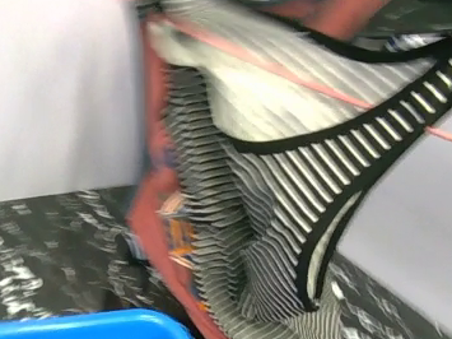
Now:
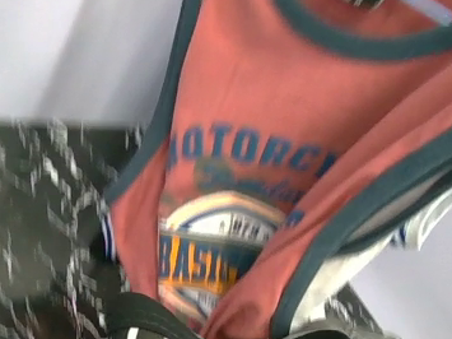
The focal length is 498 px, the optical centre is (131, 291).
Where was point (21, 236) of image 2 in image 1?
[75, 257]
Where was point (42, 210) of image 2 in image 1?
[84, 241]
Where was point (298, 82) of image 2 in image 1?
hidden
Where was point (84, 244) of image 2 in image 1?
[120, 257]
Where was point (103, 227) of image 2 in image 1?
[129, 243]
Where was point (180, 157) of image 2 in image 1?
[159, 167]
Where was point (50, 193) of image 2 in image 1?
[89, 230]
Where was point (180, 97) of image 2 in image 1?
[150, 133]
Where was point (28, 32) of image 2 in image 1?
[51, 130]
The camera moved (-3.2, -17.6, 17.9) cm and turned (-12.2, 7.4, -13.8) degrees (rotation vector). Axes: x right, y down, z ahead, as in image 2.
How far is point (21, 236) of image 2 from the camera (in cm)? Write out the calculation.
In image 1: (75, 257)
Lens distortion: small
Without the rotation = (75, 257) rotated by (12.2, -7.4, 13.8) degrees = (29, 125)
Shift in y = 125 − 236 = -111 px
Pixels from centre = 125 − 291 = -166 px
Depth = (focal length × move down − pixels from centre × move ahead) / shift = (498 × (-17.6) − (-166) × 17.9) / (-111) = (-8764.8 − (-2971.4)) / (-111) = -5793.4 / (-111) = 52.2 cm
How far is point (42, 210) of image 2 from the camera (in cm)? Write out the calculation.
In image 1: (84, 241)
Lens distortion: small
Without the rotation = (84, 241) rotated by (12.2, -7.4, 13.8) degrees = (42, 110)
Shift in y = 110 − 210 = -100 px
Pixels from centre = 110 − 291 = -181 px
Depth = (focal length × move down − pixels from centre × move ahead) / shift = (498 × (-17.6) − (-181) × 17.9) / (-100) = (-8764.8 − (-3239.9)) / (-100) = -5524.9 / (-100) = 55.2 cm
